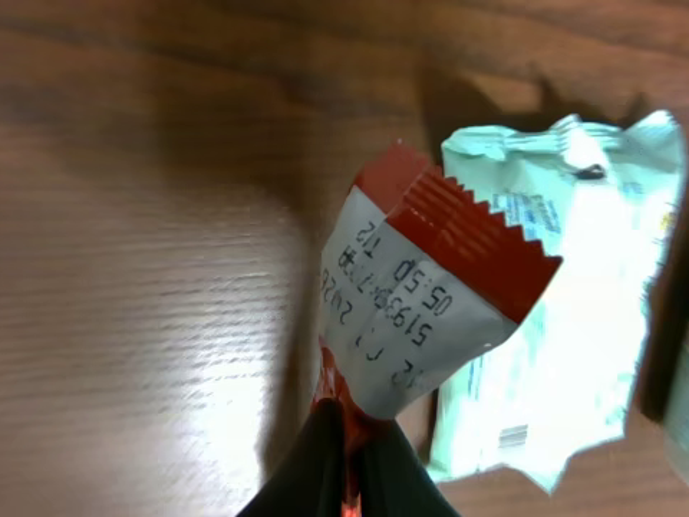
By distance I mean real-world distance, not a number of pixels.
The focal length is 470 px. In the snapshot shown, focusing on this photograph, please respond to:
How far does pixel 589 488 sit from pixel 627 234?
0.126m

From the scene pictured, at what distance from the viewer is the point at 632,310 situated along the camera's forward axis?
15.4 cm

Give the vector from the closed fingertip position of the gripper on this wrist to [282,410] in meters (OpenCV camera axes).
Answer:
(-0.021, 0.018, 0.065)

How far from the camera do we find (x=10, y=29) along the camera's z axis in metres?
0.116

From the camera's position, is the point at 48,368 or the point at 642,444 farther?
the point at 642,444

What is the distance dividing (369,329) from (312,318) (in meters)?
0.084

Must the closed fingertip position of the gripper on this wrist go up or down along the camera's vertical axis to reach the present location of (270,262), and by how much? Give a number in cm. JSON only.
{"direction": "up", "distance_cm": 3.3}

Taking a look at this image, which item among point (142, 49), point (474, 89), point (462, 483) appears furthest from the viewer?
point (462, 483)

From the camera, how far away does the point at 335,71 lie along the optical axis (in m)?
0.134

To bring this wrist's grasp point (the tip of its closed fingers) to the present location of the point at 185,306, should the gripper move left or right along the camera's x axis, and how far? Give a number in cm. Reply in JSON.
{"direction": "left", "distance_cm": 4.8}

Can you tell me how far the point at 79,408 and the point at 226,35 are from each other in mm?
121

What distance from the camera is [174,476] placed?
15.8cm

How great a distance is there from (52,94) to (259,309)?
0.082 metres

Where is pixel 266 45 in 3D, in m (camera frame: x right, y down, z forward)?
(-0.022, -0.059, 0.129)

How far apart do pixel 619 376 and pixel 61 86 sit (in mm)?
198

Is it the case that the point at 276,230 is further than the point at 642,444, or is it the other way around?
the point at 642,444

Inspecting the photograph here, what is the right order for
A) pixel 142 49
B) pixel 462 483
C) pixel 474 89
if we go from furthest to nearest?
pixel 462 483 > pixel 474 89 > pixel 142 49

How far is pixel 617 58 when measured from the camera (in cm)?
15.0

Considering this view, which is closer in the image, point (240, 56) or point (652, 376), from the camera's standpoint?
point (240, 56)

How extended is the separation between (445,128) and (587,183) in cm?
4.4

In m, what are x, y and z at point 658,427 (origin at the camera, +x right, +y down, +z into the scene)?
(0.136, 0.073, 0.199)

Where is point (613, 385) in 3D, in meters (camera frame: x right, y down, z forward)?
(0.096, 0.045, 0.165)

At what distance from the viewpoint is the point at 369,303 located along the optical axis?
7.2 cm

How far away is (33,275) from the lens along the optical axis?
13.2 centimetres

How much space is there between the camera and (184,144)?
5.16 inches

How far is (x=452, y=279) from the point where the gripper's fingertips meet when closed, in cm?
4.7

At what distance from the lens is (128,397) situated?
0.148 m
